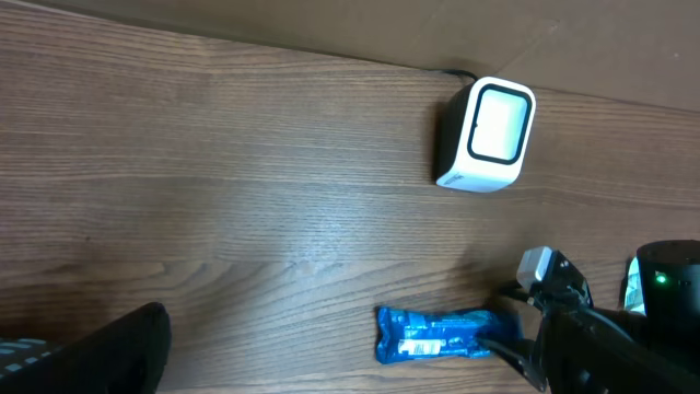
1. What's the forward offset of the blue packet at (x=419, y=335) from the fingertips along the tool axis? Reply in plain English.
22.1 cm more.
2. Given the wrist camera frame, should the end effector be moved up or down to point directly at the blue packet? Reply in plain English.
Go down.
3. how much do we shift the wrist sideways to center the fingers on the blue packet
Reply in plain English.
Maybe 7.6 cm right.
